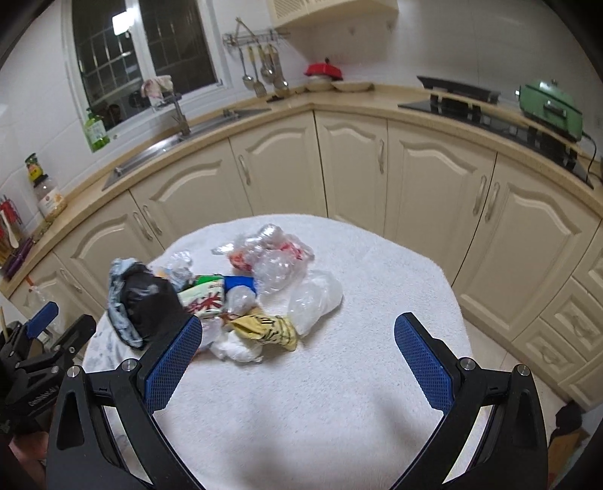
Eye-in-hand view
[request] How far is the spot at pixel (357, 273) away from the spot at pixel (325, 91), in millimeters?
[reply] 1339mm.
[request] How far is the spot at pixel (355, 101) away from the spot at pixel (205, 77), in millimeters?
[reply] 928mm.
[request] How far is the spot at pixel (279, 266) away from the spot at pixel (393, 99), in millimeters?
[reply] 976mm.
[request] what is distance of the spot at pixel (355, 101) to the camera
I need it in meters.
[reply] 0.805m.
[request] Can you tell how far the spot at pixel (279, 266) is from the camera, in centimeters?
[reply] 26.5cm.
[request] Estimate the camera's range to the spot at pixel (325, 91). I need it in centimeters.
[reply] 118.8cm.
